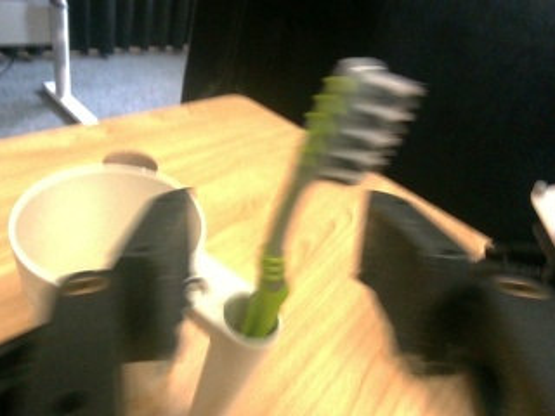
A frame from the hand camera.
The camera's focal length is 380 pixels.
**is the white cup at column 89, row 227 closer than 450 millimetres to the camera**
yes

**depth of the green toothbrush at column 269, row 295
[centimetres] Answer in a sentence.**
Looking through the camera, the green toothbrush at column 269, row 295 is about 11.9 centimetres away.

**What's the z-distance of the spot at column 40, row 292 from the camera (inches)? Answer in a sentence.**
The distance between the lens and the spot at column 40, row 292 is 5.0 inches.

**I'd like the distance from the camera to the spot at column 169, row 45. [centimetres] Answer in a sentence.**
The distance between the lens and the spot at column 169, row 45 is 249.5 centimetres.

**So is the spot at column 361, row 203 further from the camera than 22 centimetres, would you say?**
yes

